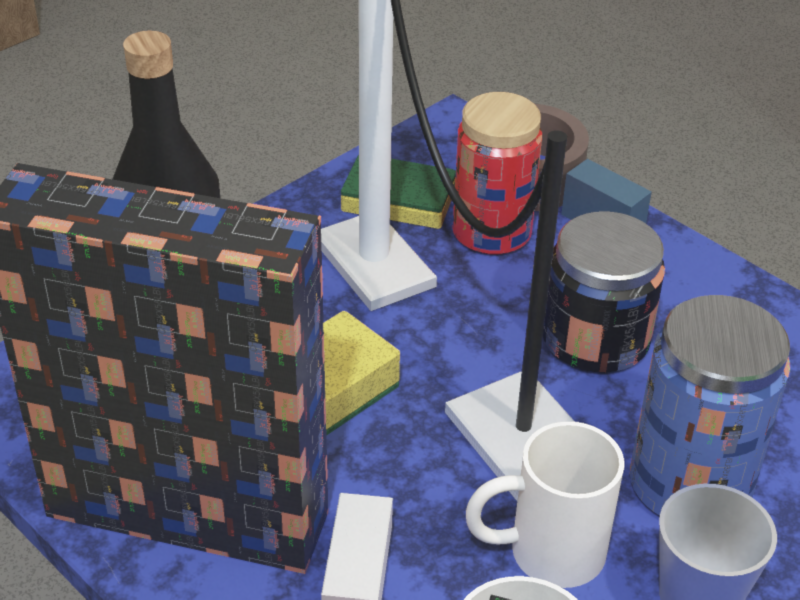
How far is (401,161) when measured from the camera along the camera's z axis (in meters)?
1.252

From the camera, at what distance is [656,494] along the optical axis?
3.168ft

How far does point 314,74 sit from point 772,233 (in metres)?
0.888

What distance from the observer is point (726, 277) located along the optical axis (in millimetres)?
1178

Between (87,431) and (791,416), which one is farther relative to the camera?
(791,416)

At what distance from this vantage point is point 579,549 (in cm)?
90.7

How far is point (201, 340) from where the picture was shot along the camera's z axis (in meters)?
0.809

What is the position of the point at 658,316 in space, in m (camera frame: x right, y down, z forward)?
(0.215, 0.014, 1.140)

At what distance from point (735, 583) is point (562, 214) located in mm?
459

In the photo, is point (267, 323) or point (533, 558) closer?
point (267, 323)

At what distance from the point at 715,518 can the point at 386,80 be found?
0.404 m

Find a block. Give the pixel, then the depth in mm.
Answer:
(603, 193), 1187 mm

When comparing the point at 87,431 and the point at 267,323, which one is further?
the point at 87,431

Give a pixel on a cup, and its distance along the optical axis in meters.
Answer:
(713,543), 0.929 meters

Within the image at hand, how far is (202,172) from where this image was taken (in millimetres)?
936

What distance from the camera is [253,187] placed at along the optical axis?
90.30 inches

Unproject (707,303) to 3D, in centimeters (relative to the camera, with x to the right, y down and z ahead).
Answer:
(20.8, 0.2, 92.6)

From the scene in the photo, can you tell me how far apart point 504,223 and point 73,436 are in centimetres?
43.1

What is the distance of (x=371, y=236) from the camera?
1.143m
